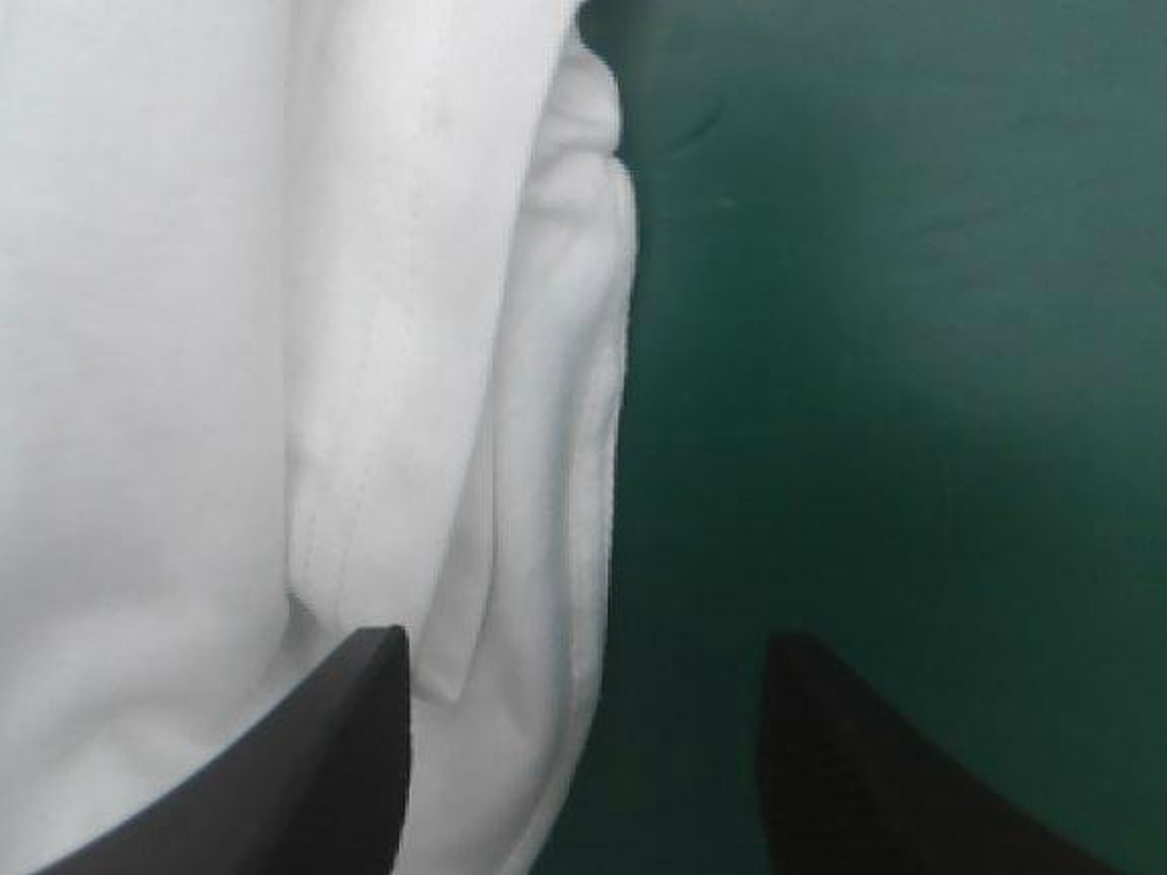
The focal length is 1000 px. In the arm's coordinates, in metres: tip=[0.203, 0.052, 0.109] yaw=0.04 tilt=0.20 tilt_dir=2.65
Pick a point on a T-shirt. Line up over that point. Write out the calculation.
T-shirt: at (234, 365)
Where the gripper would land: (618, 597)
Error right in the picture ≈ -0.049 m
Error up in the picture ≈ 0.037 m
Picture right, in the arm's axes = (cos(yaw), sin(yaw)) = (cos(0.04), sin(0.04)) = (0.999, 0.040)
Picture up, in the arm's axes = (-sin(yaw), cos(yaw)) = (-0.040, 0.999)
Move = error right * picture right + error up * picture up = -0.049 * (0.999, 0.040) + 0.037 * (-0.040, 0.999) = (-0.050, 0.035) m
New position = tip + move = (0.203, 0.052) + (-0.050, 0.035) = (0.153, 0.087) m
Distance to move = sqrt((-0.050)^2 + 0.035^2) = 0.061 m
Lined up before the move (within 0.02 m)? 0.061 >= 0.02, so no
